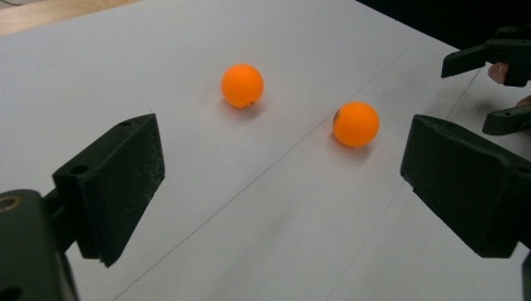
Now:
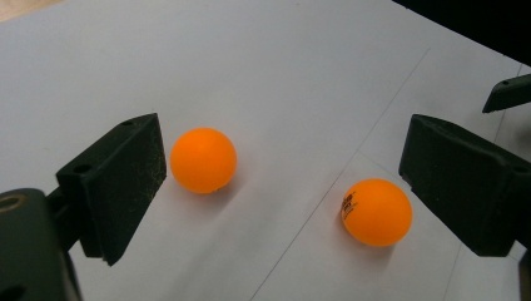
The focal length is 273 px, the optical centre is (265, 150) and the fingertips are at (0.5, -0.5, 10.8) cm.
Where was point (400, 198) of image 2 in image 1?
[371, 113]
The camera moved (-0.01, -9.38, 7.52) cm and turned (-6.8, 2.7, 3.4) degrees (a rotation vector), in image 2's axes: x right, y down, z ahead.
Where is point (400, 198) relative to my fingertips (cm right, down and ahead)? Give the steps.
Match in image 1: (371, 113)
Lens distortion: small
Corrected for the turn = (371, 113) rotated by (6.8, -2.7, -3.4) degrees = (356, 74)
Disparity in y = 74 − 198 = -124 px
Pixels from centre = 74 − 150 = -76 px
Depth = (focal length × move down − pixels from centre × move ahead) / disparity = (273 × (-9.38) − (-76) × 7.52) / (-124) = (-2560.74 − (-571.52)) / (-124) = -1989.22 / (-124) = 16.0 cm
Right of the camera = (x − centre x) × depth / focal length = (400 − 265) × 16.0 / 273 = 7.9 cm
Down from the camera = (y − centre y) × depth / focal length = (198 − 150) × 16.0 / 273 = 2.8 cm
Offset = (right, down, depth) − fingertips = (7.9, 2.8, 16.0) − (0.5, -0.5, 10.8) = (7.4, 3.3, 5.2) cm
Between the fingers? no
